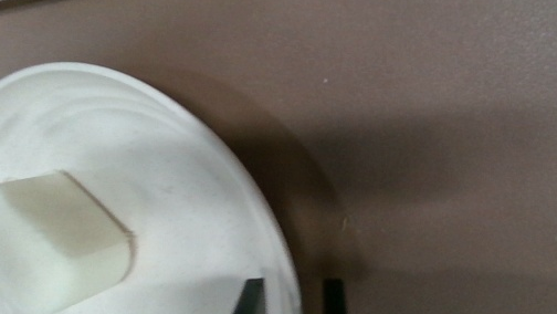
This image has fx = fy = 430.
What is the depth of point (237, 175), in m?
0.16
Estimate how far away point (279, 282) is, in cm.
15.8
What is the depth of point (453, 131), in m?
0.14
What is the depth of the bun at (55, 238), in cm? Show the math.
Actual span ≈ 5.6 cm
Endpoints: (30, 178), (82, 300)
Apparent span = √((82 − 30)² + (300 − 178)²) = 133 px
Depth = focal length × actual span / apparent span = 430 × 5.6 / 133 = 18.1 cm
